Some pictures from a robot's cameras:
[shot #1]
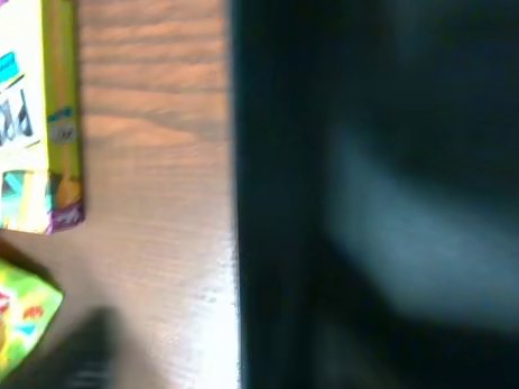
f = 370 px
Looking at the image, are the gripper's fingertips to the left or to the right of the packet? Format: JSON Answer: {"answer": "right"}
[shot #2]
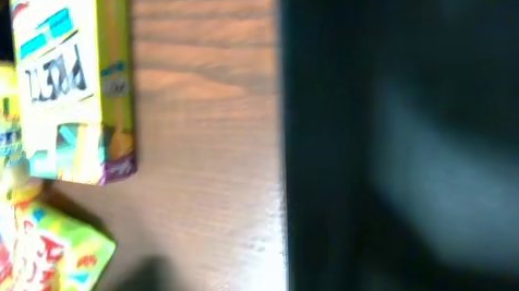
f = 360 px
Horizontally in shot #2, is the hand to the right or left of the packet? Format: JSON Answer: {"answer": "right"}
